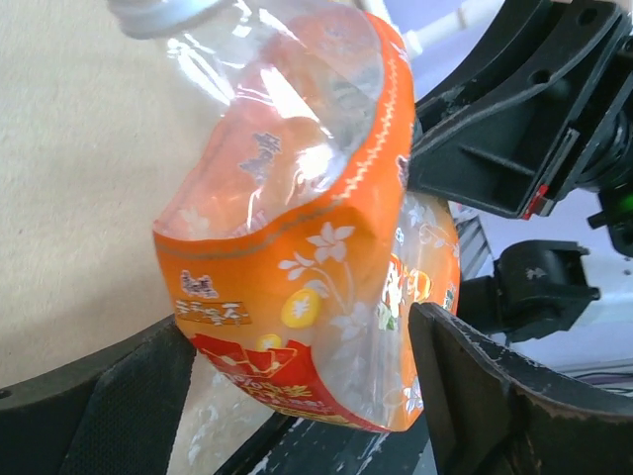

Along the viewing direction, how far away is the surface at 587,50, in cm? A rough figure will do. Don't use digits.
seventeen centimetres
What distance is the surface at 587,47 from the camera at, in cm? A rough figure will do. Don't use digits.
seventeen centimetres
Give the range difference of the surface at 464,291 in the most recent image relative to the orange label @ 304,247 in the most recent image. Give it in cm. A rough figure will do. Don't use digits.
thirty-four centimetres
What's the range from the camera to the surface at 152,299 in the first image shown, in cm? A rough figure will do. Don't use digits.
twenty-two centimetres
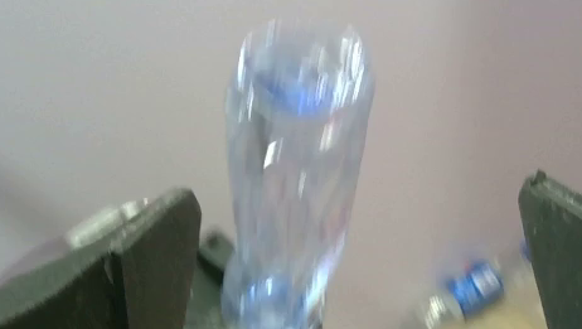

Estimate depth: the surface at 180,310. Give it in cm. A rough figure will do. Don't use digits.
fourteen centimetres
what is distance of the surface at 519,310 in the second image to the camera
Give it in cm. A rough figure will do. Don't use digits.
eighty-three centimetres
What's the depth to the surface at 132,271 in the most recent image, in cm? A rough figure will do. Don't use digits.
twelve centimetres
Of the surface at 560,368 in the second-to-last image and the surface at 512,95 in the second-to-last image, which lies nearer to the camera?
the surface at 512,95 in the second-to-last image
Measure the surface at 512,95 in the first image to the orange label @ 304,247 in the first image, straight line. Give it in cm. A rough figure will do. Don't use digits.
thirteen centimetres
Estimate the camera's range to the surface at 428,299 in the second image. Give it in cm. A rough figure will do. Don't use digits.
eighty centimetres
